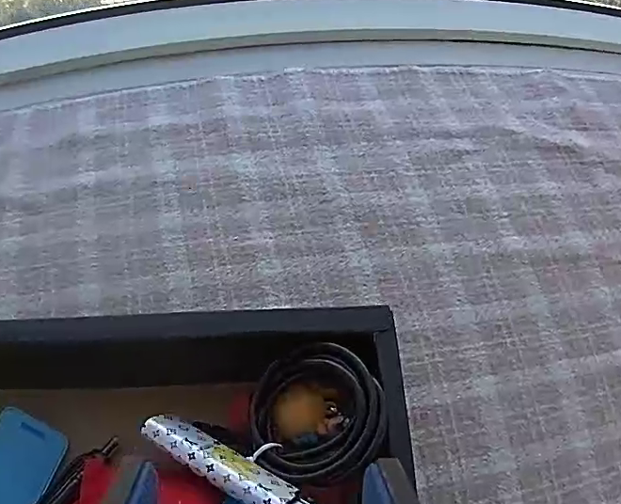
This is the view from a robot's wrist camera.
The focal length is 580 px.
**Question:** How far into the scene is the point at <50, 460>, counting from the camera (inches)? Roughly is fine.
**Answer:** 9 inches

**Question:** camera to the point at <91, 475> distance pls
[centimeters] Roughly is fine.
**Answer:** 20 centimeters

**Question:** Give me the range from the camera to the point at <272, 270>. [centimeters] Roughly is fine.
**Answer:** 30 centimeters

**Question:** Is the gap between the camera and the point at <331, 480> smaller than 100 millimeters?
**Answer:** no

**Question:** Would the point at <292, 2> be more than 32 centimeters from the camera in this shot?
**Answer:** yes

